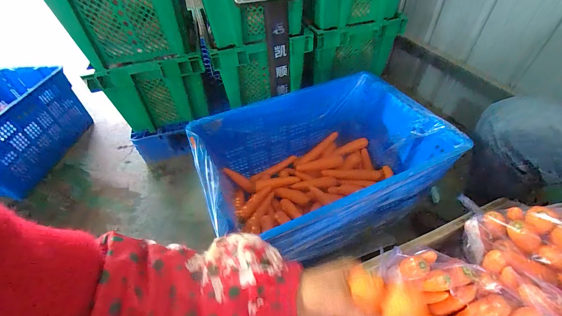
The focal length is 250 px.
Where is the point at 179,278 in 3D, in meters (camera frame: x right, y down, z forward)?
(-0.104, 0.123, 0.256)

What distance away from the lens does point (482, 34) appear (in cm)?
84.8

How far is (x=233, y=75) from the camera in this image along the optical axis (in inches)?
36.31

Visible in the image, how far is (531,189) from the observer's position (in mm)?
527

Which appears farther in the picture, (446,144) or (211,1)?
(211,1)

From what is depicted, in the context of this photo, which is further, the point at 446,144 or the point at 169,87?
the point at 169,87

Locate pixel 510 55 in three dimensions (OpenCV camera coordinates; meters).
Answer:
(0.733, -0.329, 0.801)

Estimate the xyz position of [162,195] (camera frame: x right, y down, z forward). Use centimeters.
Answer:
(-46.4, 14.6, 98.4)

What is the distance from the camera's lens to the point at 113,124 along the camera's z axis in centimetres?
117.4

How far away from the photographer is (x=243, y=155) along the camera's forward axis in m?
0.808

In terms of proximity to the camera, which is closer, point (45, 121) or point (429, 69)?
point (45, 121)

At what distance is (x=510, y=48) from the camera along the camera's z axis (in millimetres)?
792

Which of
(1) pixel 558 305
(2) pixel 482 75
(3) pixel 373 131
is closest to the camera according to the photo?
(1) pixel 558 305

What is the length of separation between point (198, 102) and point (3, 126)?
1.965ft

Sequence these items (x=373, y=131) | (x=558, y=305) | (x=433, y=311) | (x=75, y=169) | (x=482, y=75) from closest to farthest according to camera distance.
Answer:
(x=558, y=305) → (x=433, y=311) → (x=373, y=131) → (x=482, y=75) → (x=75, y=169)

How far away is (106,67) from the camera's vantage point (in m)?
0.718

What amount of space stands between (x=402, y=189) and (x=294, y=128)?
402 millimetres

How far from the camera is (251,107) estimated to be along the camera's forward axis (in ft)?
2.260

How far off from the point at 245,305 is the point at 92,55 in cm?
77.7

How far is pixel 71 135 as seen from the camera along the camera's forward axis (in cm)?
104.8

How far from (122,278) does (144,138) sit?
0.836 metres

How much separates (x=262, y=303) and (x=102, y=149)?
1131 mm

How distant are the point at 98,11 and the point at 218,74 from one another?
0.627 metres
